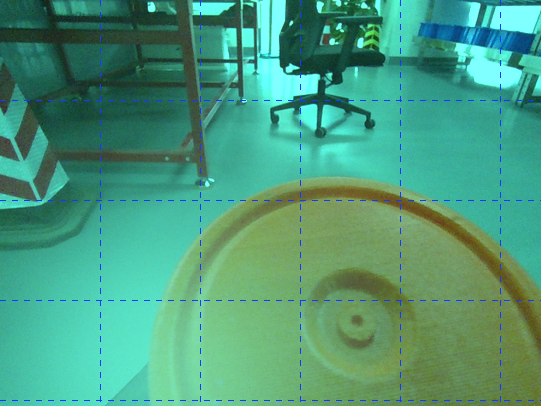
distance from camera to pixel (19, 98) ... 41.0 inches
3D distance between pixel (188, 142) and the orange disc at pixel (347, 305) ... 58.0 inches
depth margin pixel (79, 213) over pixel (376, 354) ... 43.2 inches
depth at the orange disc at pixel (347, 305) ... 3.4 inches
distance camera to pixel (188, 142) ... 57.9 inches
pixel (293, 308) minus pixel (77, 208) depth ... -43.8 inches
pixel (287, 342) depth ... 3.2 inches
